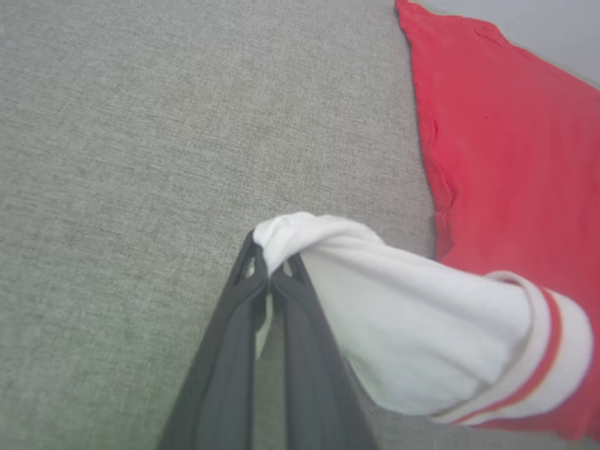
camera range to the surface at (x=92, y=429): 3.8 inches
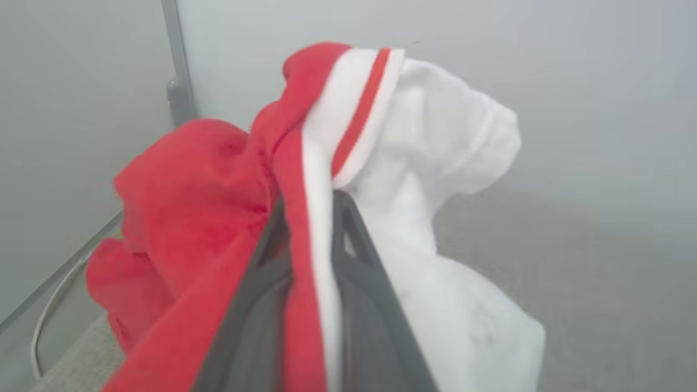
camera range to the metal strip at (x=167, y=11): 25.4 inches
